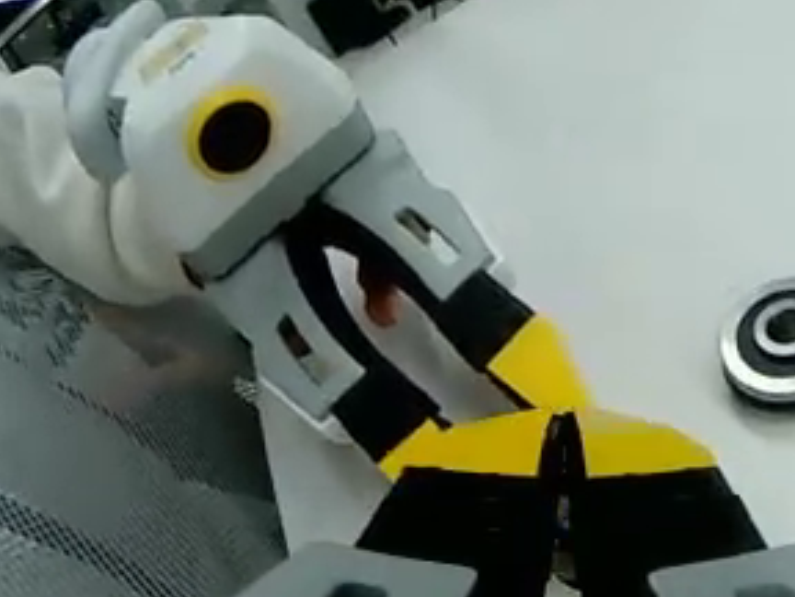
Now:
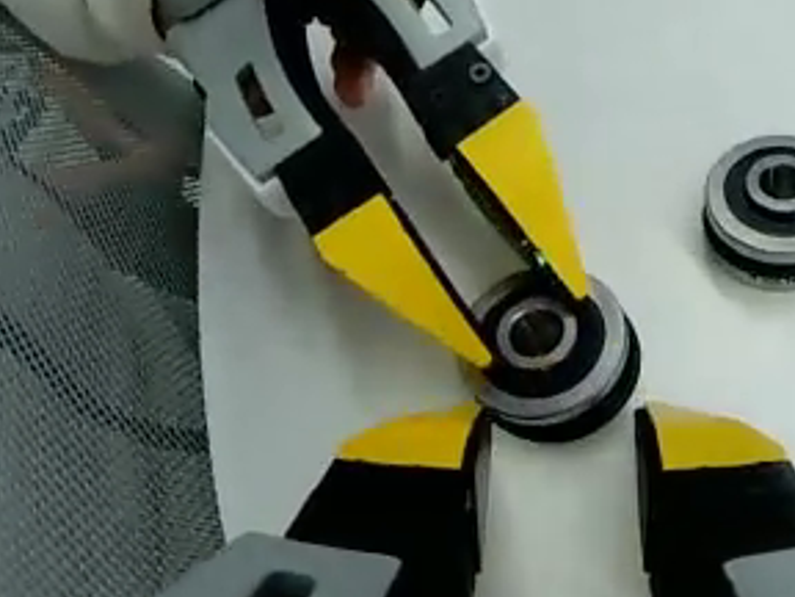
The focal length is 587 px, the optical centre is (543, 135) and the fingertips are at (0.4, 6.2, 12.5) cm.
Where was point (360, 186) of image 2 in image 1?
[409, 414]
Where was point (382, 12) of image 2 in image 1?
[394, 250]
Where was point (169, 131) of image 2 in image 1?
[212, 346]
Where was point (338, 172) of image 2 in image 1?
[387, 405]
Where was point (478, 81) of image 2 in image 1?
[496, 303]
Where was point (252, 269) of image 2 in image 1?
[325, 478]
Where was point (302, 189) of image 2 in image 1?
[358, 424]
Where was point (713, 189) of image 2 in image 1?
[726, 344]
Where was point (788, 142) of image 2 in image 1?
[787, 285]
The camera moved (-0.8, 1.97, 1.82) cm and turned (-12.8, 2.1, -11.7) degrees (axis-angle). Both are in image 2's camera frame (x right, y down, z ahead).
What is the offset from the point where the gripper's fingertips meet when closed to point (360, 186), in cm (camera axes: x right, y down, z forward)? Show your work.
In image 1: (409, 414)
Lens distortion: too large to triangulate
Estimated depth ~ 13.2 cm
Right of the camera ~ -4.3 cm
Down from the camera ~ 1.2 cm
From the fingertips = (right, down, depth) - fingertips = (-4.3, 1.2, 13.2) - (0.4, 6.2, 12.5) = (-4.7, -5.0, 0.7) cm
Would the fingertips close on that exact spot? no
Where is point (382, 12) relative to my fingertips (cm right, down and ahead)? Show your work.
In image 1: (394, 250)
Lens distortion: too large to triangulate
Estimated depth ~ 15.0 cm
Right of the camera ~ -4.3 cm
Down from the camera ~ -3.3 cm
From the fingertips = (right, down, depth) - fingertips = (-4.3, -3.3, 15.0) - (0.4, 6.2, 12.5) = (-4.7, -9.5, 2.5) cm
Would the fingertips close on that exact spot? no
